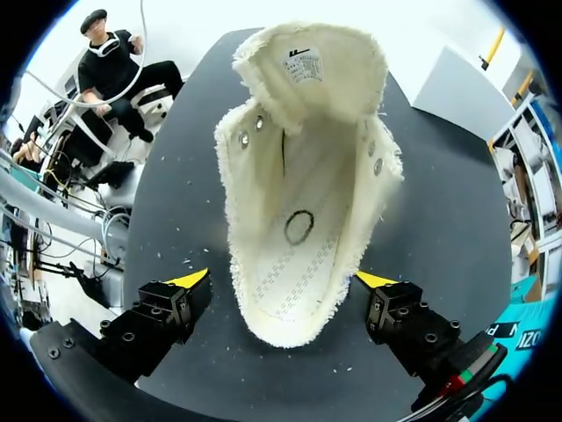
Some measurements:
What's the depth of point (169,192) in this frame (m)? Return JSON.

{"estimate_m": 0.185}

Guess how far point (163,71) is from the lens. I need it in m. Return JSON.

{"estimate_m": 0.760}

Work out how far point (410,153) is from the camera's viewpoint. I need it in m. Return JSON.

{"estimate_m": 0.194}

Between point (250,284) and point (176,169), which is nearer the lens? Return JSON.

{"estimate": "point (250,284)"}

